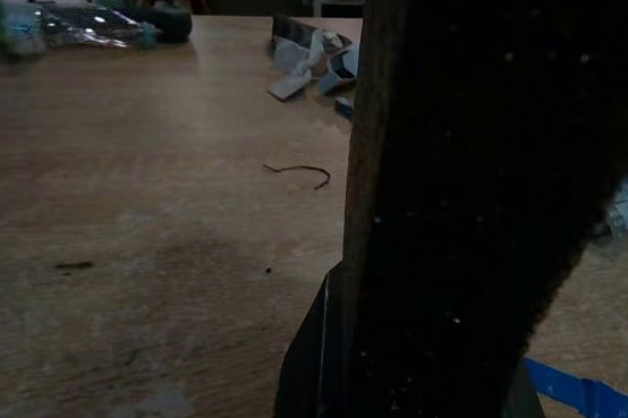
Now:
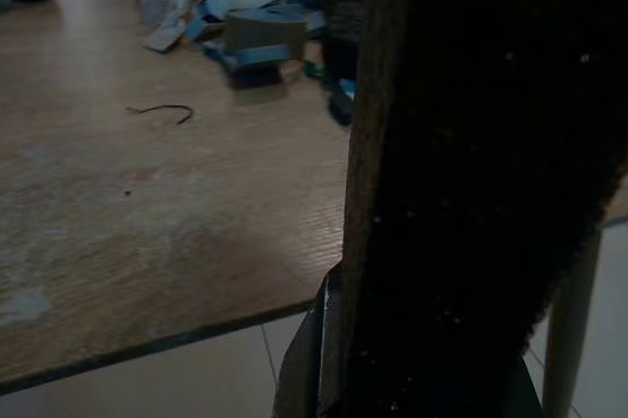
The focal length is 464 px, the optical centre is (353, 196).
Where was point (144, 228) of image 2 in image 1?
[289, 318]
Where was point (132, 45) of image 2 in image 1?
[264, 94]
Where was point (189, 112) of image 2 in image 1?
[327, 177]
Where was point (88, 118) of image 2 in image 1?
[226, 173]
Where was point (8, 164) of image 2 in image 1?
[150, 220]
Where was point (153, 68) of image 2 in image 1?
[286, 121]
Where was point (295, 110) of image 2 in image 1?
hidden
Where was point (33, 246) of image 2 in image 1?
[174, 325]
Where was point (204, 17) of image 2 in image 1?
[337, 71]
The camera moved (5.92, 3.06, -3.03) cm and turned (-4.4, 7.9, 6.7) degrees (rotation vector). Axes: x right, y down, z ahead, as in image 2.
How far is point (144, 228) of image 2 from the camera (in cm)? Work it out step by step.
Match in image 1: (289, 318)
Lens distortion: small
Without the rotation = (289, 318) rotated by (4.4, -7.9, -6.7) degrees = (237, 294)
Shift in x = 237 - 144 = 93 px
Pixels from centre = 237 - 353 = -116 px
Depth = (focal length · move right - pixels from centre · move ahead) / shift = (464 · 5.92 - (-116) · (-3.03)) / 93 = (2746.88 - 351.48) / 93 = 2395.4 / 93 = 25.8 cm
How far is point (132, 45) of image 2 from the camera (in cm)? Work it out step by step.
Match in image 1: (264, 94)
Lens distortion: small
Without the rotation = (264, 94) rotated by (4.4, -7.9, -6.7) degrees = (179, 67)
Shift in x = 179 - 132 = 47 px
Pixels from centre = 179 - 353 = -174 px
Depth = (focal length · move right - pixels from centre · move ahead) / shift = (464 · 5.92 - (-174) · (-3.03)) / 47 = (2746.88 - 527.22) / 47 = 2219.66 / 47 = 47.2 cm
